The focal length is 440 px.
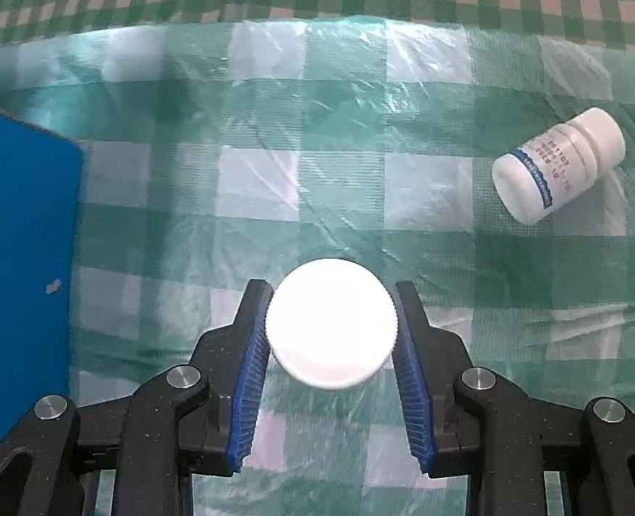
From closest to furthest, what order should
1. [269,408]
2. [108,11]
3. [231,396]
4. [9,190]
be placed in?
[231,396]
[9,190]
[269,408]
[108,11]

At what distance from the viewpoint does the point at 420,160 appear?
168mm

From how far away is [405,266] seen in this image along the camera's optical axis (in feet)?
0.56

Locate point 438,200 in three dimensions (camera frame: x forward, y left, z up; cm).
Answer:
(16.7, -4.7, 2.2)

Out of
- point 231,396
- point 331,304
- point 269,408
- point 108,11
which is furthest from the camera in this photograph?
point 108,11

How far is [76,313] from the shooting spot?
19.3 centimetres

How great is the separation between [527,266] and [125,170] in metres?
0.18

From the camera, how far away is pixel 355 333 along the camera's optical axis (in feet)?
0.32

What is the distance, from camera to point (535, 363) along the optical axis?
16.3 cm

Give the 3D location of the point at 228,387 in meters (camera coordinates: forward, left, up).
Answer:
(0.080, 0.016, -0.025)

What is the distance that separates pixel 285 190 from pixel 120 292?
89 millimetres

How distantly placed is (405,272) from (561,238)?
6.5 centimetres

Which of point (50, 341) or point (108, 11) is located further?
point (108, 11)

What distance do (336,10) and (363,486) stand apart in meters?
0.53

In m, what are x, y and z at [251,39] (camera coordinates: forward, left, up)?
(0.175, 0.030, 0.094)

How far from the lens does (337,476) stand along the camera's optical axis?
17.7cm

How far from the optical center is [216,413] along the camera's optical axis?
7.6cm

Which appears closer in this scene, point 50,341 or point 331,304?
point 331,304

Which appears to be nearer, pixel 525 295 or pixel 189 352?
pixel 525 295

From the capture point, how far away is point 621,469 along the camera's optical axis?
5.3 centimetres

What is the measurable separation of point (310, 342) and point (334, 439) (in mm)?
98

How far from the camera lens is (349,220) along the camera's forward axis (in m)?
0.17

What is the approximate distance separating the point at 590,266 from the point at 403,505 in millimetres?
129
